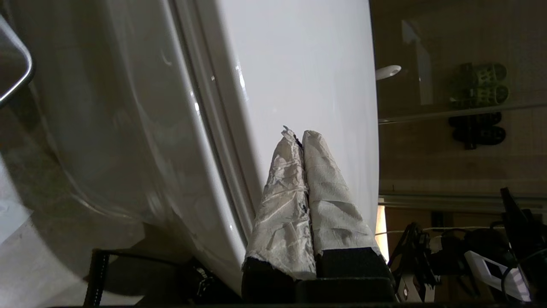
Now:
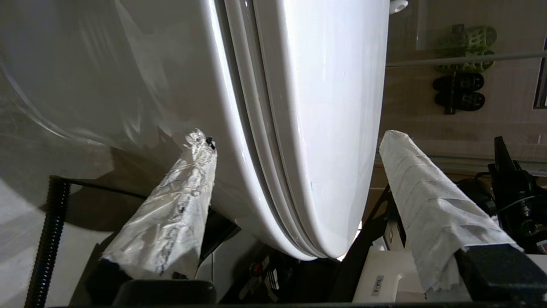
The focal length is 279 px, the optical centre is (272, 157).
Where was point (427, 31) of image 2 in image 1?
[435, 72]
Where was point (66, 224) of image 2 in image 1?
[104, 292]
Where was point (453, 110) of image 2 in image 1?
[473, 145]
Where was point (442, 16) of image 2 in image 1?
[448, 57]
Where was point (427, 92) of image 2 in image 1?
[444, 129]
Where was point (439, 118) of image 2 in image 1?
[460, 154]
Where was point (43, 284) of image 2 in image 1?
out of view
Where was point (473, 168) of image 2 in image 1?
[500, 207]
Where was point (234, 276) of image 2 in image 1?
out of view
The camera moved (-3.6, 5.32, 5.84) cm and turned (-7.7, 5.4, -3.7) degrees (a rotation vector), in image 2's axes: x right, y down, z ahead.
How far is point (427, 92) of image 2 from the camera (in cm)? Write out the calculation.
Same point in image 1: (444, 129)
Lens distortion: small
Without the rotation = (444, 129) rotated by (7.7, -5.4, 3.7) degrees = (415, 103)
Shift in x = 415 - 427 = -12 px
Pixels from centre = 415 - 272 = 143 px
Depth = (focal length * move right - pixels from centre * move ahead) / shift = (279 * (-3.6) - 143 * 5.84) / (-12) = (-1004.4 - 835.12) / (-12) = -1839.52 / (-12) = 153.3 cm
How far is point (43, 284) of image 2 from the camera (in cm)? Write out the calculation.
Same point in image 1: out of view, so can't triangulate
Estimated depth ≈ 47.4 cm
